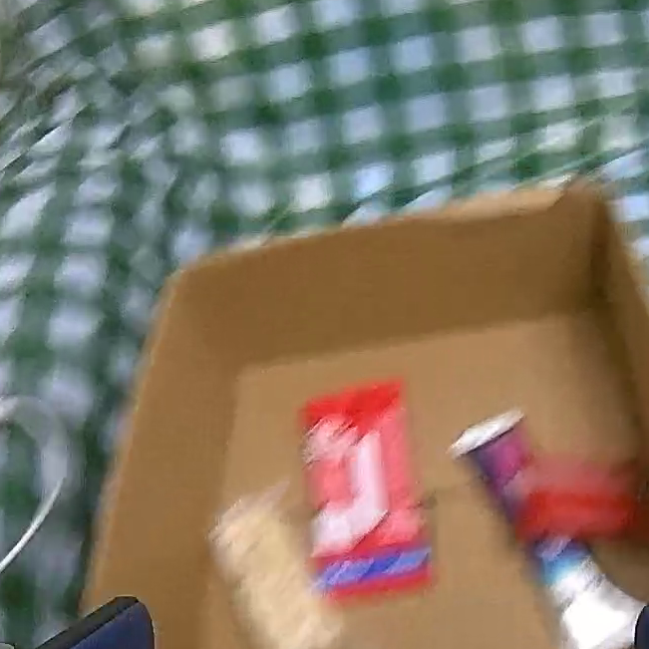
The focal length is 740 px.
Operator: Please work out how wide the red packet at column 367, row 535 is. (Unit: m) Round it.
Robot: 0.06 meters
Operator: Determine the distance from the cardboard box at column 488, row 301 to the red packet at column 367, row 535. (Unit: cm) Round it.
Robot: 18 centimeters
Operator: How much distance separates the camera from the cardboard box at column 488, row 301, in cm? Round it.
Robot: 48 centimeters
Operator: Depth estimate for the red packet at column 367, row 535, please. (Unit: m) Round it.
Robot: 0.41 meters
